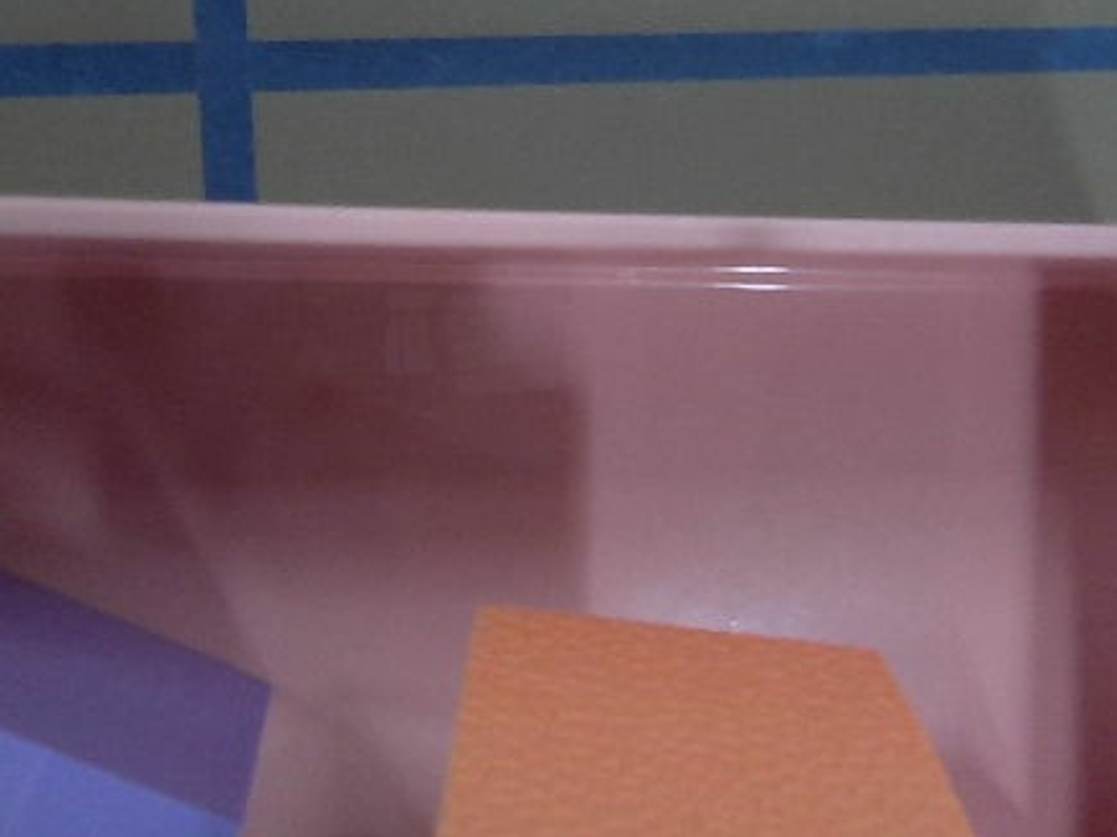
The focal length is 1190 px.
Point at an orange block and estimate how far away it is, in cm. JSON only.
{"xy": [699, 756], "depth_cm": 12.6}
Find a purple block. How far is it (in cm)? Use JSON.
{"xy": [6, 756], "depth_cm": 17.1}
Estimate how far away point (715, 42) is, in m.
0.254
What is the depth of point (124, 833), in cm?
17.3
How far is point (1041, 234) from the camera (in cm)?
15.5
